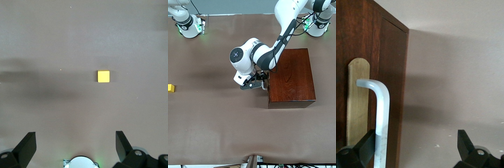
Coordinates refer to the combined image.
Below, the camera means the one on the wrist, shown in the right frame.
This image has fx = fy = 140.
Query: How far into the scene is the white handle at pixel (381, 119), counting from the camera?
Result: 13.6cm
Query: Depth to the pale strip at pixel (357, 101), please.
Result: 14.7cm
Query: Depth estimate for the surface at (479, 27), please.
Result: 23.4cm
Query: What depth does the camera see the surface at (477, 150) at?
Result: 10.7cm
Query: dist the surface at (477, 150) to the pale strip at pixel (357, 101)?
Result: 12.6cm
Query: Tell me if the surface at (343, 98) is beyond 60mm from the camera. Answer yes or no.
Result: yes
